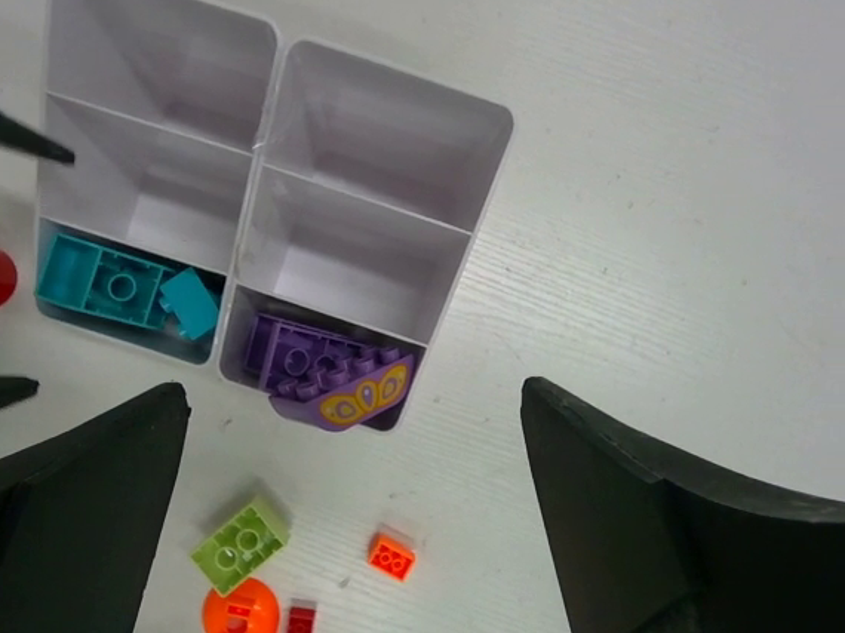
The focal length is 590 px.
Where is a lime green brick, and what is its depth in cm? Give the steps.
Pixel: (254, 534)
Edges: (206, 576), (278, 514)
Size in pixels = √((278 - 206)² + (576 - 514)²) = 95 px
Physical size ≈ 5.3 cm
Depth = focal length · physical size / size in pixels = 590 · 5.3 / 95 = 32.9 cm
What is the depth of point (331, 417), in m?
0.250
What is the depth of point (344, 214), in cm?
29.2
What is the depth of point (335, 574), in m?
0.353
